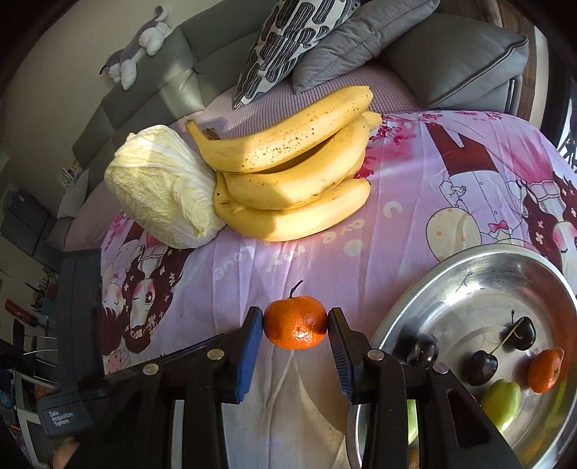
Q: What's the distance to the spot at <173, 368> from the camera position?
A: The depth is 2.7 in.
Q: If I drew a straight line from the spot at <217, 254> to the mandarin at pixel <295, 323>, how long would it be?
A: Best guess: 7.3 in.
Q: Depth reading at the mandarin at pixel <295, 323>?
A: About 4.2 in from the camera.
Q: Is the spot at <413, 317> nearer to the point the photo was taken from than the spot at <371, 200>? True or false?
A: true
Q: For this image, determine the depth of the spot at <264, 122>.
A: The camera is 15.0 in from the spot at <264, 122>.
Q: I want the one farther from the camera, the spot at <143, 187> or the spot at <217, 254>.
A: The more distant is the spot at <217, 254>.
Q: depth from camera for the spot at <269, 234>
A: It's 9.1 in away.
